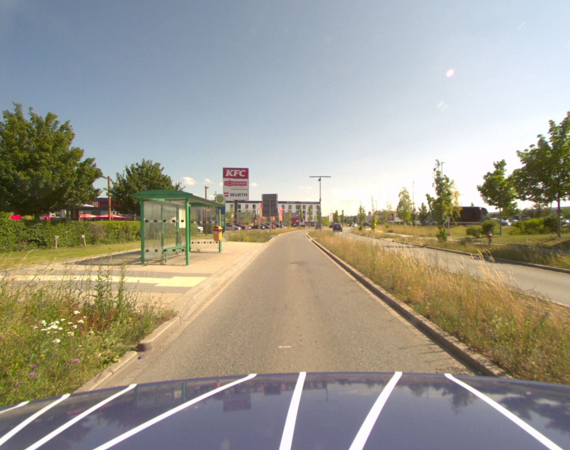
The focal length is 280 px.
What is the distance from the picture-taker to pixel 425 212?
2104 inches

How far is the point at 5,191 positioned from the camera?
498 inches

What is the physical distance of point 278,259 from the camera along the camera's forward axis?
13735mm

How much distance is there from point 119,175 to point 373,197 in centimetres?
2826

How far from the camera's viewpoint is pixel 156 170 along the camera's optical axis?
79.1ft

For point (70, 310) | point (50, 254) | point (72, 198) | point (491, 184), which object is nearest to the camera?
point (70, 310)

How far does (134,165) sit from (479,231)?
30.2 meters

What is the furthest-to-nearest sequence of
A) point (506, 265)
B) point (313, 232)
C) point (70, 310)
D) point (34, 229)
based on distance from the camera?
point (313, 232) > point (34, 229) > point (506, 265) > point (70, 310)

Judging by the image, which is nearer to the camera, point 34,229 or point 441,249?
point 34,229

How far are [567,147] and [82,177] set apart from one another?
91.2ft

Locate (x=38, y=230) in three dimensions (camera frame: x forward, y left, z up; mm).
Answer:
(13477, 10970, -251)

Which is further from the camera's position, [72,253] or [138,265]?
[72,253]

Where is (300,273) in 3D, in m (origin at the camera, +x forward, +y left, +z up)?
(9.74, -0.58, -1.70)

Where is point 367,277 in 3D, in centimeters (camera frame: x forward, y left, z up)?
(769, -231, -146)

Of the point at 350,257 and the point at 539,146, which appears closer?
the point at 350,257

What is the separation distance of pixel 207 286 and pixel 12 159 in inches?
478

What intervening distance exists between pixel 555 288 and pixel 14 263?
54.7ft

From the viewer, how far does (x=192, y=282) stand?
7.91 metres

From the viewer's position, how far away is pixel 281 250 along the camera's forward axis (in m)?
18.4

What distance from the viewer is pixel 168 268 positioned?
32.5 ft

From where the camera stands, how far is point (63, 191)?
1311 cm

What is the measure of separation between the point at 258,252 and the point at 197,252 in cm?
378

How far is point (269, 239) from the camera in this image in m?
24.7
